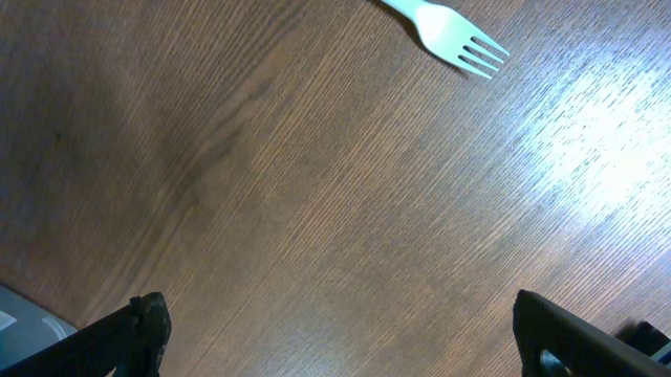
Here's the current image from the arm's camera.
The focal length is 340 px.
Going 27 cm along the direction the fingers point: short of the white plastic fork at [448, 32] still? No.
Before approaching the white plastic fork at [448, 32], how far must I move horizontally and vertically to be lined up in centimeters? Move the gripper 6.9 cm to the right and 7.1 cm up.
